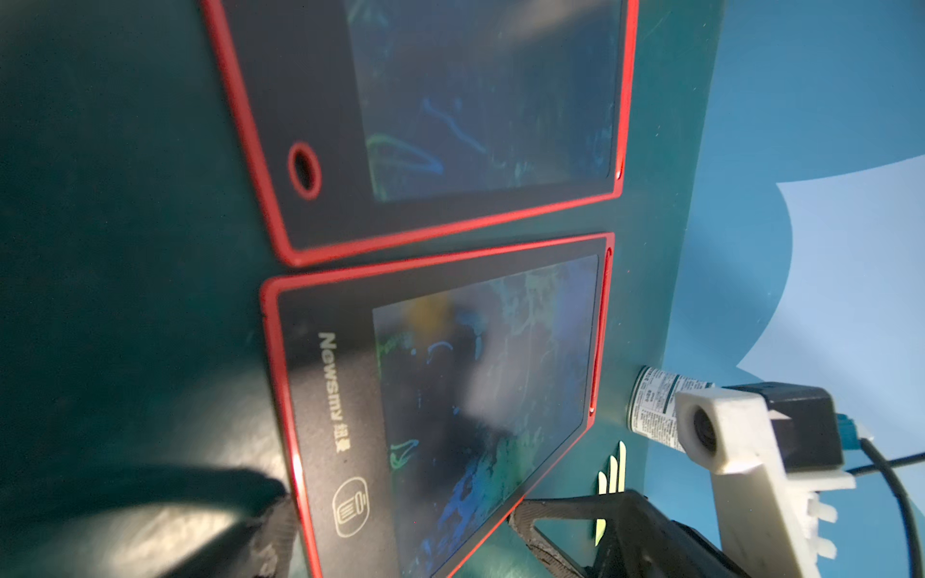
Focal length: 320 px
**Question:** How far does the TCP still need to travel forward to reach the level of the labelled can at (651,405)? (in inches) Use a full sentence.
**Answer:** The fingertips would draw even with the labelled can at (651,405) after a forward move of 7.3 in.

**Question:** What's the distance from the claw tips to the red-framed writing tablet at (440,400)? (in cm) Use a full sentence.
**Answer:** The red-framed writing tablet at (440,400) is located 4.0 cm from the end effector's fingertips.

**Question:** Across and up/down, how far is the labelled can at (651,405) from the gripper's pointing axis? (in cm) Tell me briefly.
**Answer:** Shift 19.2 cm right and 13.4 cm down.

